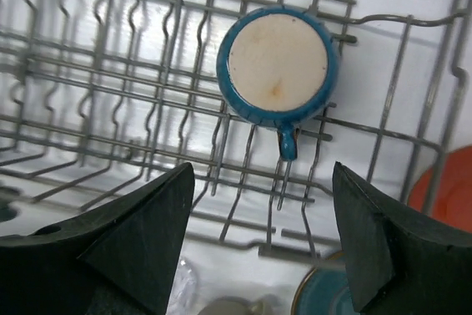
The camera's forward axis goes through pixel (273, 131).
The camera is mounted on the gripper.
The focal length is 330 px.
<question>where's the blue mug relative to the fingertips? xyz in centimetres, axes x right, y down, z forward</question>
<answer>[0.9, -6.6, 5.7]</answer>
